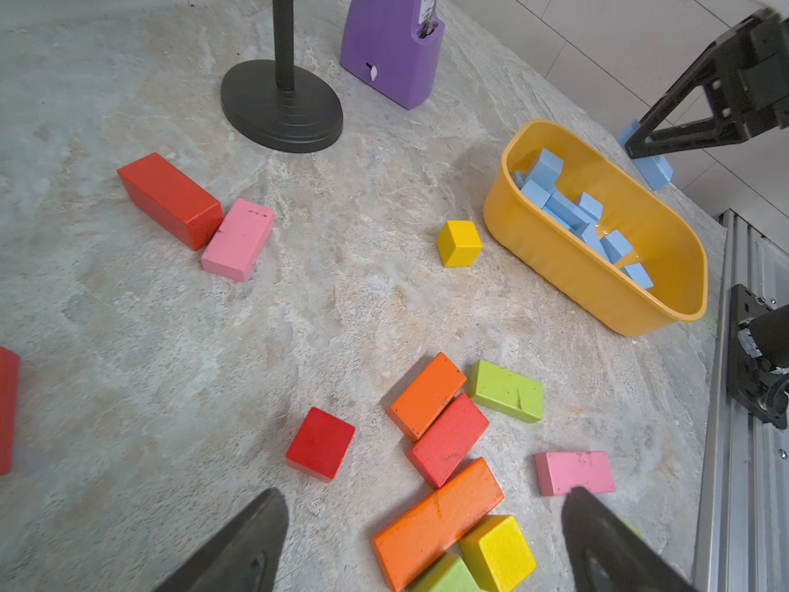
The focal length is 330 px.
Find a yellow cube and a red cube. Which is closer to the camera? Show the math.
Yellow cube: pixel (458, 239), depth ~ 29.0 cm
Red cube: pixel (324, 436), depth ~ 18.5 cm
Depths: 18.5 < 29.0
Closer to the camera: red cube
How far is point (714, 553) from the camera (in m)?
0.269
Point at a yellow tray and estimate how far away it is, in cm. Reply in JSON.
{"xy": [636, 311], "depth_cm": 30.9}
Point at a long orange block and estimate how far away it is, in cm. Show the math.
Position in the image: (416, 539)
Opposite edges: (381, 567), (496, 481)
Apparent size = sqrt((496 - 381)**2 + (567 - 481)**2) = 144 px
Physical size ~ 8.4 cm
Distance from the camera = focal length * physical size / apparent size = 330 * 8.4 / 144 = 19.2 cm
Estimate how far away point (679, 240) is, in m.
0.373
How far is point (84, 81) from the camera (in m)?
0.269
